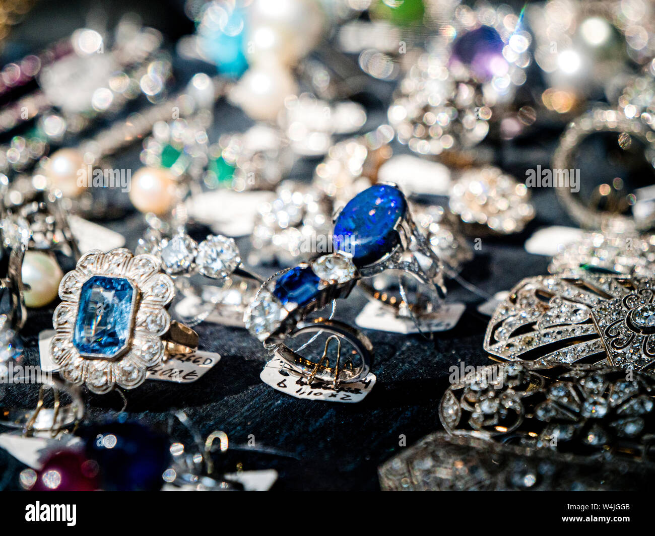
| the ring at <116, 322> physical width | 0.02m |
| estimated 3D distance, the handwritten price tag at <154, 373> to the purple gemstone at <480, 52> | 0.09m |
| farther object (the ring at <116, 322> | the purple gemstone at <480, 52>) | the purple gemstone |
